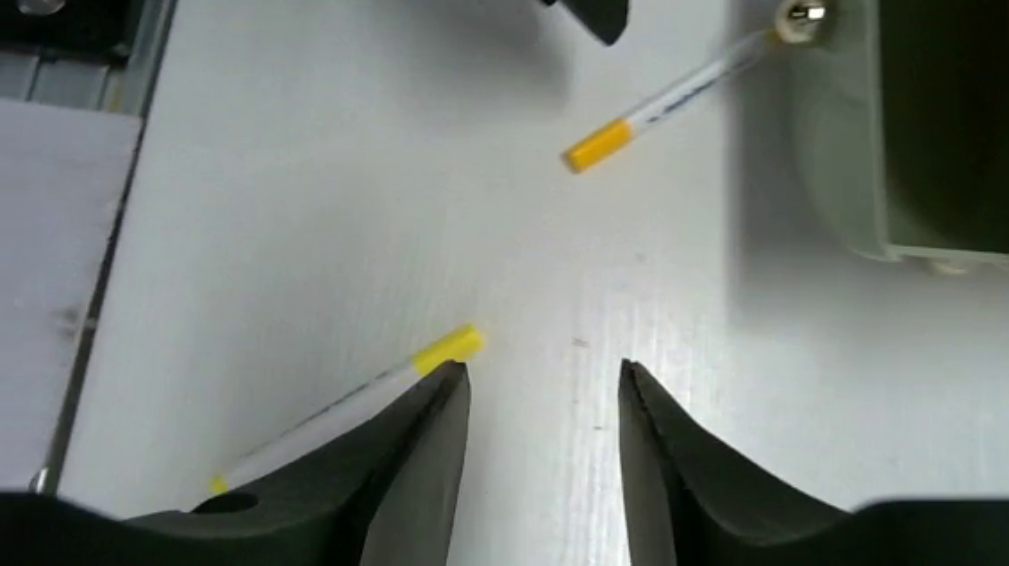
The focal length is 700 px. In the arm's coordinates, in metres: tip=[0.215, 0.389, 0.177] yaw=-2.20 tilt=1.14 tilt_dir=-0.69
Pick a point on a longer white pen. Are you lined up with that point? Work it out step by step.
Longer white pen: pixel (331, 416)
Spot straight below the gripper: (508, 427)
Offset right in the picture ≈ -0.073 m
Offset up in the picture ≈ 0.003 m
Picture right, in the arm's axes = (cos(yaw), sin(yaw)) = (cos(-2.20), sin(-2.20)) = (-0.589, -0.808)
Picture up, in the arm's axes = (-sin(yaw), cos(yaw)) = (0.808, -0.589)
Move = offset right · picture right + offset up · picture up = -0.073 · (-0.589, -0.808) + 0.003 · (0.808, -0.589) = (0.045, 0.057) m
New position = tip + move = (0.215, 0.389) + (0.045, 0.057) = (0.260, 0.446) m
Distance to move = √(0.045² + 0.057²) = 0.073 m
Lined up (within 0.02 m)? 0.073 ≥ 0.02, so no
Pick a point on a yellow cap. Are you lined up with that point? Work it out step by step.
Yellow cap: pixel (458, 345)
Spot straight below the gripper: (508, 427)
Offset right in the picture ≈ -0.023 m
Offset up in the picture ≈ 0.034 m
Picture right, in the arm's axes = (cos(yaw), sin(yaw)) = (cos(-2.20), sin(-2.20)) = (-0.589, -0.808)
Picture up, in the arm's axes = (-sin(yaw), cos(yaw)) = (0.808, -0.589)
Move = offset right · picture right + offset up · picture up = -0.023 · (-0.589, -0.808) + 0.034 · (0.808, -0.589) = (0.041, -0.001) m
New position = tip + move = (0.215, 0.389) + (0.041, -0.001) = (0.256, 0.388) m
Distance to move = √(0.041² + (-0.001)²) = 0.041 m
Lined up (within 0.02 m)? 0.041 ≥ 0.02, so no
